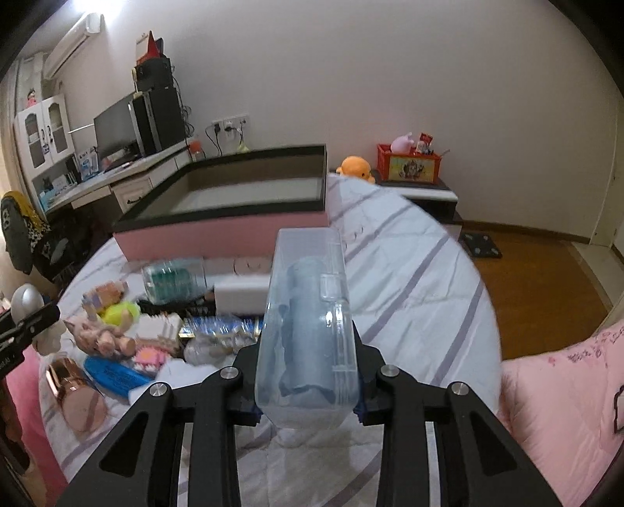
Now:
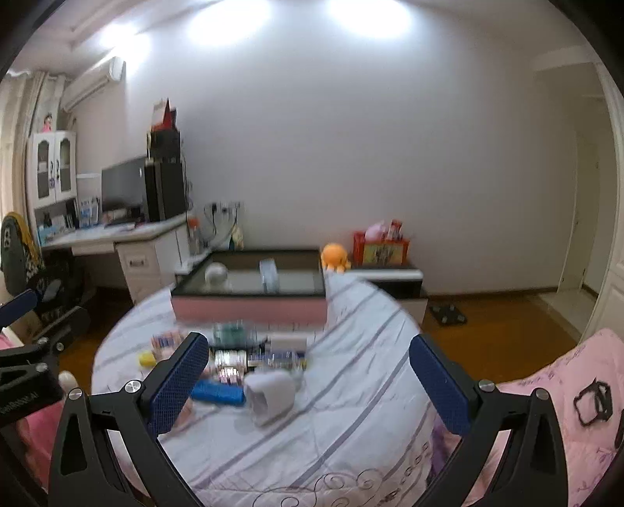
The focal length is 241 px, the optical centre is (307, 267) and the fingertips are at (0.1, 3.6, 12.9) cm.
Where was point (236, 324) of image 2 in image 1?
[169, 265]
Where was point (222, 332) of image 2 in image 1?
[153, 278]
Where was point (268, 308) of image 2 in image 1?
[239, 230]
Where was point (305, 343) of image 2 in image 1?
[267, 296]
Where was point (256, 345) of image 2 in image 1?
[203, 298]
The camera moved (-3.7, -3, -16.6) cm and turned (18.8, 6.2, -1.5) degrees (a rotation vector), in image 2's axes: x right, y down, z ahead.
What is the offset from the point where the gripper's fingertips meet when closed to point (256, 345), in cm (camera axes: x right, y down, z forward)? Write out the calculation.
Same point in image 1: (203, 298)
Lens distortion: small
Without the rotation = (203, 298) rotated by (-18.8, -6.2, 1.5) degrees = (155, 386)
Disparity in x = 155 - 256 = -101 px
Pixels from centre = 155 - 307 = -152 px
Depth = (focal length · move right - pixels from centre · move ahead) / disparity = (241 · (-3.7) - (-152) · (-16.6)) / (-101) = (-891.7 - 2523.2) / (-101) = -3414.9 / (-101) = 33.8 cm
Right of the camera ≈ -7.4 cm
Down from the camera ≈ 11.6 cm
From the fingertips = (right, down, depth) - fingertips = (-7.4, 11.6, 33.8) - (0.1, 3.6, 12.9) = (-7.5, 8.0, 20.9) cm
Between the fingers? no
